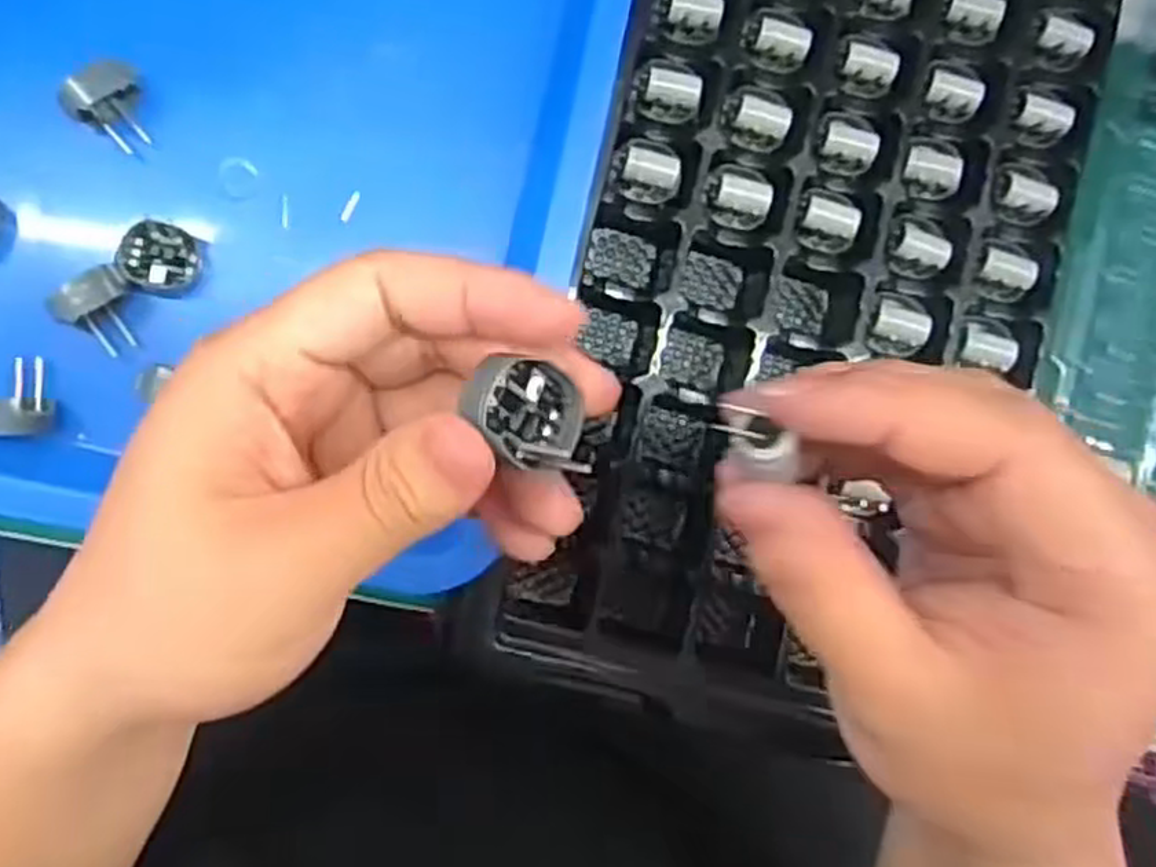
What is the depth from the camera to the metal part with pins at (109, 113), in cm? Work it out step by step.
Opposite edges: (122, 61), (122, 151)
Actual size across the line of sight ≈ 3.4 cm
Apparent size = 151 - 61 = 90 px
Focal length ≈ 970 px
Distance = focal length · actual size / apparent size = 970 · 3.4 / 90 = 36.6 cm
